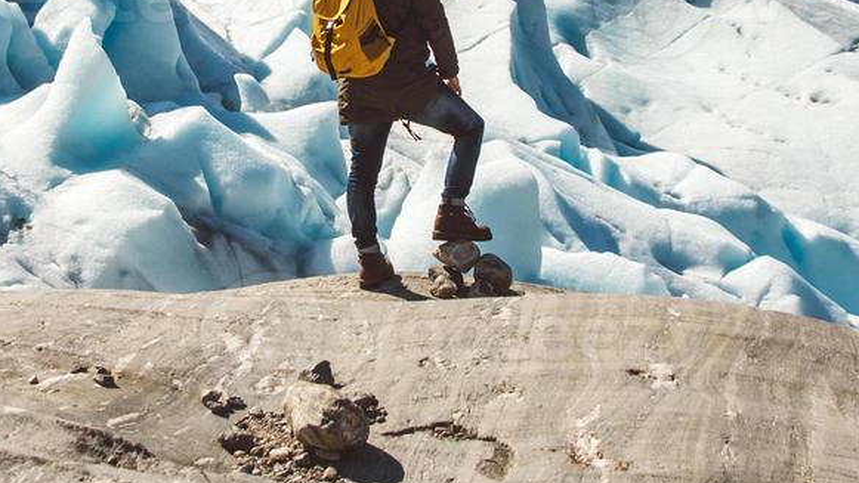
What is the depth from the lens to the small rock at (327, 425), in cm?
425.0
